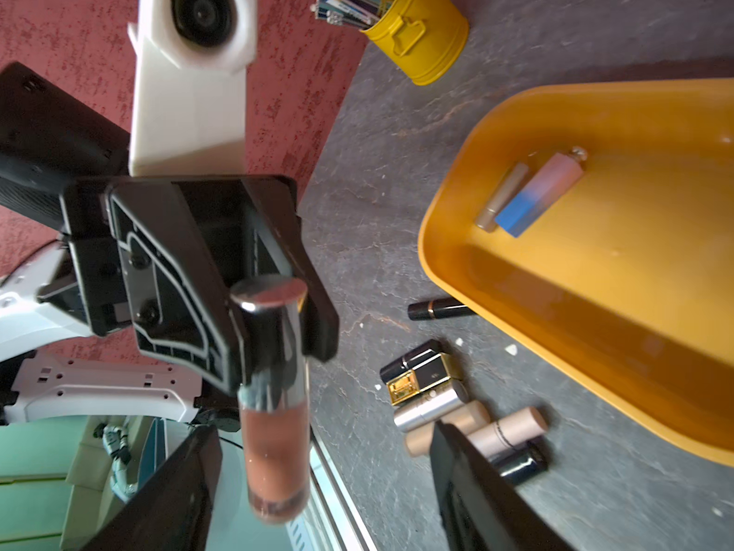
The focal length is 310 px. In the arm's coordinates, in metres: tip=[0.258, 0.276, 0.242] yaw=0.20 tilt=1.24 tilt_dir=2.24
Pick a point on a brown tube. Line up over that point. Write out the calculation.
Brown tube: pixel (471, 418)
Where the gripper would land: (593, 460)
Error right in the image ≈ -0.072 m
Error up in the image ≈ 0.030 m
Image right, in the arm's axes = (cos(yaw), sin(yaw)) = (cos(0.20), sin(0.20)) = (0.980, 0.199)
Image up, in the arm's axes = (-sin(yaw), cos(yaw)) = (-0.199, 0.980)
Move = error right × image right + error up × image up = -0.072 × (0.980, 0.199) + 0.030 × (-0.199, 0.980) = (-0.077, 0.015) m
New position = tip + move = (0.258, 0.276) + (-0.077, 0.015) = (0.181, 0.291) m
Distance to move = √((-0.077)² + 0.015²) = 0.078 m
Lined up before moving (within 0.02 m)? 0.078 ≥ 0.02, so no
